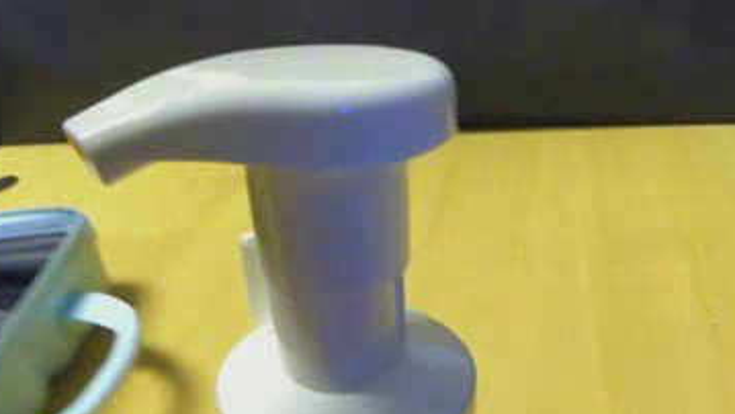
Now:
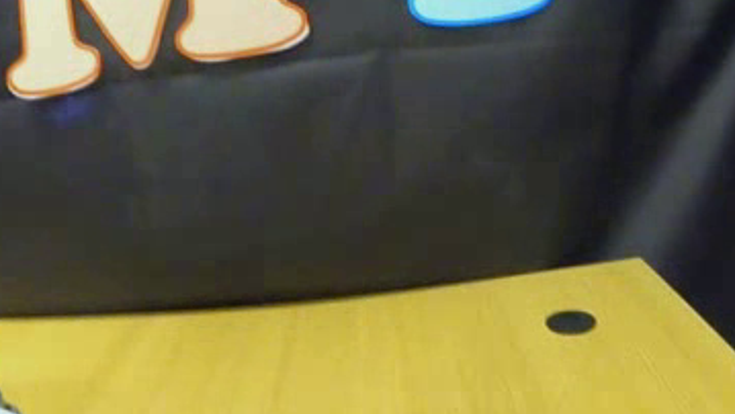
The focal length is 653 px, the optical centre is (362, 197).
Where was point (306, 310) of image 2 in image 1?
[478, 141]
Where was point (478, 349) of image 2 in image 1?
[692, 198]
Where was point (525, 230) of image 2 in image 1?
out of view
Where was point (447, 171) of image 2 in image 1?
out of view
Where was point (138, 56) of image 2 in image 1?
out of view
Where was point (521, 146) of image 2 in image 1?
out of view
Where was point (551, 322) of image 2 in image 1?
out of view
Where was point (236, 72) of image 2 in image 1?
out of view
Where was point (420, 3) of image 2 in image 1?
out of view
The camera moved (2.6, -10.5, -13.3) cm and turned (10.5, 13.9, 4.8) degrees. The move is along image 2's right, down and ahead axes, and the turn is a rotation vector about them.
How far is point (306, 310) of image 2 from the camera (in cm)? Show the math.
Same point in image 1: (478, 141)
Lens distortion: too large to triangulate
Depth by eye ≈ 80.2 cm
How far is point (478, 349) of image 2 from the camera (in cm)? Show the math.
Same point in image 1: (692, 198)
Lens distortion: too large to triangulate
Depth by eye ≈ 66.0 cm
